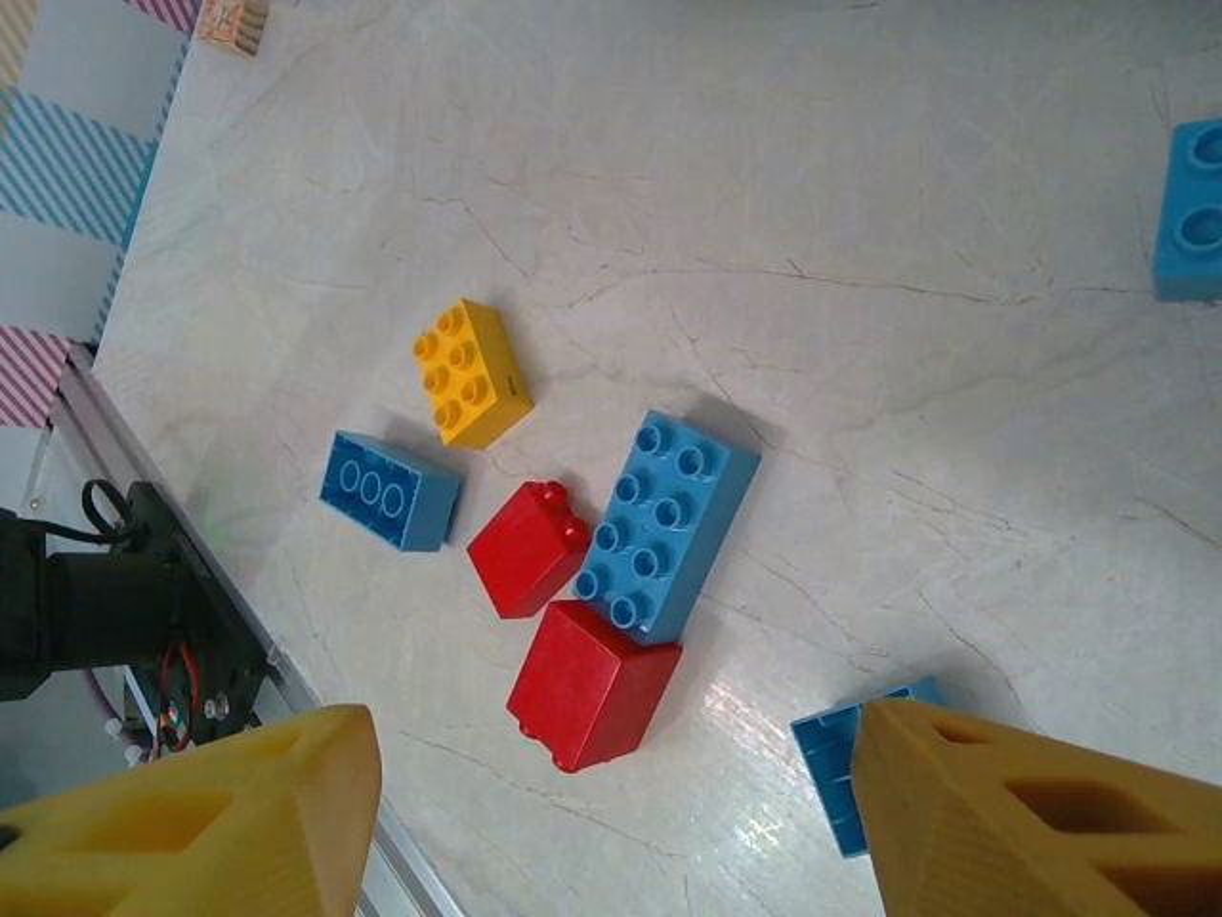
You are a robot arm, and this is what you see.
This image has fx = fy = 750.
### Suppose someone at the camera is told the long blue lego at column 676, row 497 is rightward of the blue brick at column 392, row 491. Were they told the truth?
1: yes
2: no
1: yes

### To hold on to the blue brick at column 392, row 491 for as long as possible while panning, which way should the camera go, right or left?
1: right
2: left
2: left

